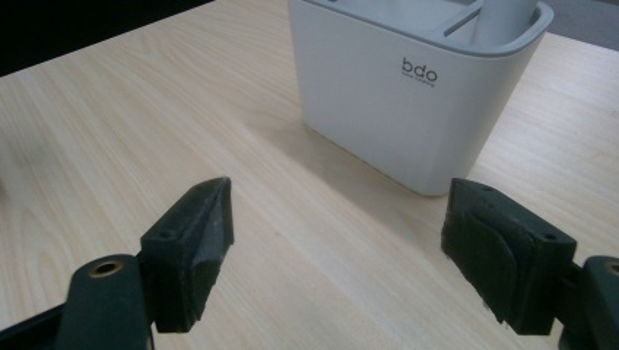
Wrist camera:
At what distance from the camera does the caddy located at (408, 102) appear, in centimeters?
About 18.1 centimeters.
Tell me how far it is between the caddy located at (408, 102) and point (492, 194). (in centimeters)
Somewhere around 10.9 centimeters.
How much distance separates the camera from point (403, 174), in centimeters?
Looks like 22.3 centimeters.
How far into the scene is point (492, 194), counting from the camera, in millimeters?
I'd estimate 82 millimeters.
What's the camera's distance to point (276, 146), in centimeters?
The camera is 27.1 centimeters from point (276, 146).
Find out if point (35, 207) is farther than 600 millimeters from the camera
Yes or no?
No
